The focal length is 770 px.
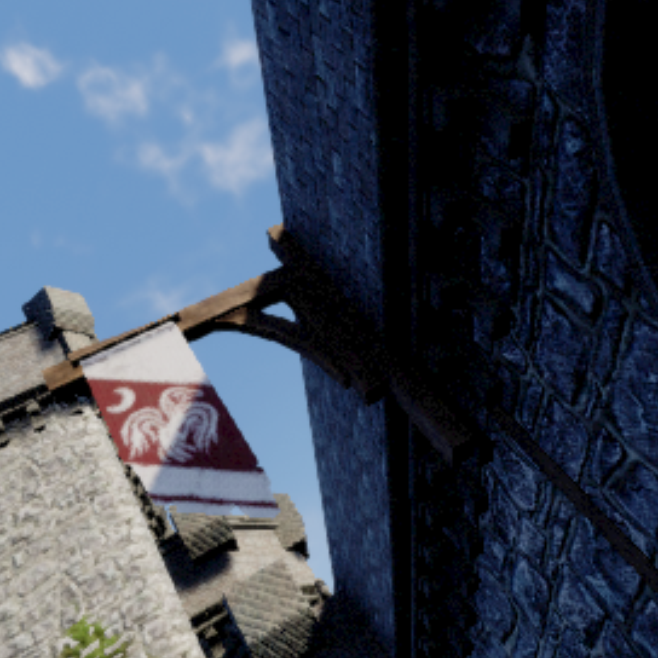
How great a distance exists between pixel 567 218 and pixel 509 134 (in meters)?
0.77

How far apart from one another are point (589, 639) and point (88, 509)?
14330 mm

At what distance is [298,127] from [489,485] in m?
4.53

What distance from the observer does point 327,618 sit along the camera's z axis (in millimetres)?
16273

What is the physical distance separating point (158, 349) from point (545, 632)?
5497mm

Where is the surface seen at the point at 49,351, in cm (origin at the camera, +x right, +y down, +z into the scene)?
(-814, 53, 2298)

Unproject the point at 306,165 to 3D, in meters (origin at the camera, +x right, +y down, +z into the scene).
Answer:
(-0.25, -1.86, 8.49)

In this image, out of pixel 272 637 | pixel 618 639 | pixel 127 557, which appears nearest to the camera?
pixel 618 639

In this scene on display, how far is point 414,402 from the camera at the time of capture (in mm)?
8054

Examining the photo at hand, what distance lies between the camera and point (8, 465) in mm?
20902

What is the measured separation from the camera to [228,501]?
23.8 ft

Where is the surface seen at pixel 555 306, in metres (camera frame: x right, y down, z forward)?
(1.85, -0.22, 6.31)

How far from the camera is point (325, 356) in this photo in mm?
8757

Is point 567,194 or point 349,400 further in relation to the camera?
point 349,400

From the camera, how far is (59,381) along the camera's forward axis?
8728mm

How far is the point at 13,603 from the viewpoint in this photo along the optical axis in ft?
60.3

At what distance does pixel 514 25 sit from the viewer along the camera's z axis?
489cm

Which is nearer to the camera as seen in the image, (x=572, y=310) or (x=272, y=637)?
(x=572, y=310)

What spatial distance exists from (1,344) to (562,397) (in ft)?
66.4

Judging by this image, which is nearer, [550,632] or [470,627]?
[550,632]

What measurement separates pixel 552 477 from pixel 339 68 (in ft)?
14.3

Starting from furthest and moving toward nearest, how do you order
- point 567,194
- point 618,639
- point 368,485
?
point 368,485
point 618,639
point 567,194

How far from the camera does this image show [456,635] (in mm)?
12162
